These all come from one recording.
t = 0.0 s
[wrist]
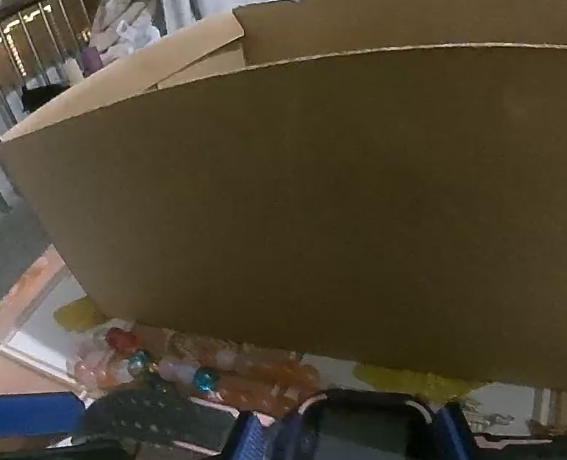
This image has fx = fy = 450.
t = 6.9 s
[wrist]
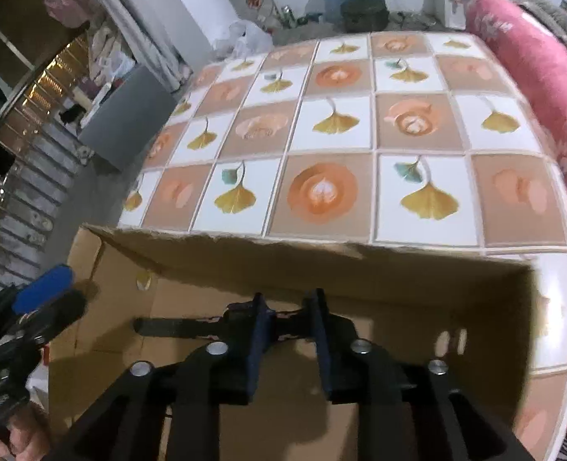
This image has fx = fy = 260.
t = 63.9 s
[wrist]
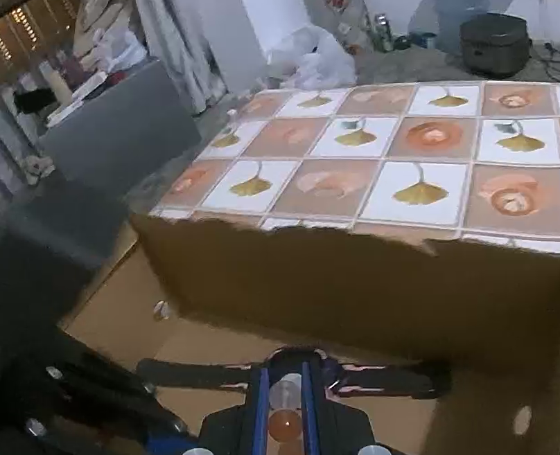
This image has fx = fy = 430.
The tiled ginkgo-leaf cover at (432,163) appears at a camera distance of 0.414 meters.
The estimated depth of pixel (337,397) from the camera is 0.257 meters.
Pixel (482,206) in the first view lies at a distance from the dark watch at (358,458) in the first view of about 0.078 meters.
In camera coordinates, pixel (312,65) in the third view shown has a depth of 1.724 meters.
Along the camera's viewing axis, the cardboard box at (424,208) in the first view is 0.103 meters out.
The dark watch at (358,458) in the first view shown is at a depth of 0.116 meters.
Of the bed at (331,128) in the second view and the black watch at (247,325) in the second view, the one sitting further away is the bed.
